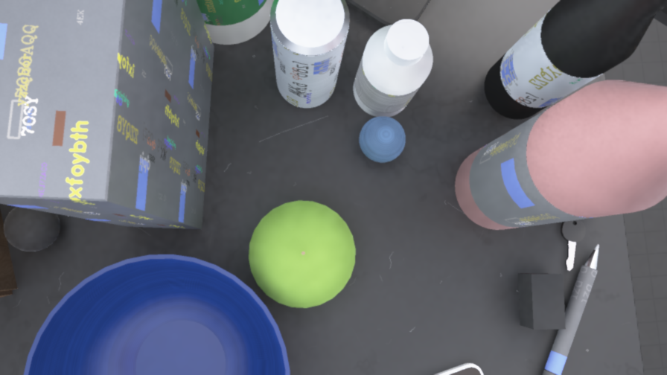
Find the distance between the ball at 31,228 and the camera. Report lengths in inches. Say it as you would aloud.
Sixteen inches.
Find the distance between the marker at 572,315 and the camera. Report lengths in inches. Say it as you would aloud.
Eighteen inches.
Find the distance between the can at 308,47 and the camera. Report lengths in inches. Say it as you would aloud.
Fourteen inches.
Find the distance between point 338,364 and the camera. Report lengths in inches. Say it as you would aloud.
Eighteen inches.
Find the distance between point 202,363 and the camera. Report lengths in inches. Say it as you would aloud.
Seventeen inches.
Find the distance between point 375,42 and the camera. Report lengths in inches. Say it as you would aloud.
Sixteen inches.
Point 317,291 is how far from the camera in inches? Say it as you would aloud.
Fifteen inches.
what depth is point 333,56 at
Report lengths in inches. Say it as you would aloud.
Fourteen inches.
